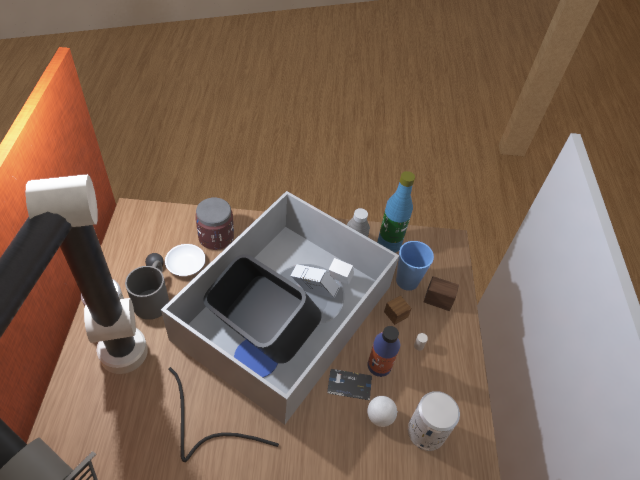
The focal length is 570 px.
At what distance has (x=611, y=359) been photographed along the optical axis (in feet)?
3.170

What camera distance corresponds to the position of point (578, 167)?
3.774 ft

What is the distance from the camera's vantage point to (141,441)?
1.054 metres

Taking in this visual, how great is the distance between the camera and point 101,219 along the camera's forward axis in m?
1.362

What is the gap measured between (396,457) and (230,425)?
0.318 metres

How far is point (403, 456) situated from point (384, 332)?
0.234m

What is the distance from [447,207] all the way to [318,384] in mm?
1683

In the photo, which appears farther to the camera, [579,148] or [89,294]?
[579,148]

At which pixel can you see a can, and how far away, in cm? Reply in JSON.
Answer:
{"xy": [433, 420], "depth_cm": 100.8}

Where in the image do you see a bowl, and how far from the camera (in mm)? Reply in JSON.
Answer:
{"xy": [185, 260], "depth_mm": 1311}

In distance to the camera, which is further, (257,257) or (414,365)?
(257,257)

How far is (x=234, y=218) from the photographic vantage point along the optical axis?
1.406m

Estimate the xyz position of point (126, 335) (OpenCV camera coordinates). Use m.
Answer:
(-0.354, 0.175, 1.048)

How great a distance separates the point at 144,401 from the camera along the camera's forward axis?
3.615 feet

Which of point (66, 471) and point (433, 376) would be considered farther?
point (433, 376)

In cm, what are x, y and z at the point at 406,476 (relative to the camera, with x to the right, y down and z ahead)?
(15.9, 43.5, 105.2)

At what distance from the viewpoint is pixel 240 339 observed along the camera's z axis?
3.928 feet

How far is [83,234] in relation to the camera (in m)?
0.833

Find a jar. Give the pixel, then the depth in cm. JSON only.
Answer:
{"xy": [214, 223], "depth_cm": 126.6}

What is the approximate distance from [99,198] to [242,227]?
0.338m

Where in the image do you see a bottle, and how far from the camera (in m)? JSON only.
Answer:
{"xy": [384, 352], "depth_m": 1.097}
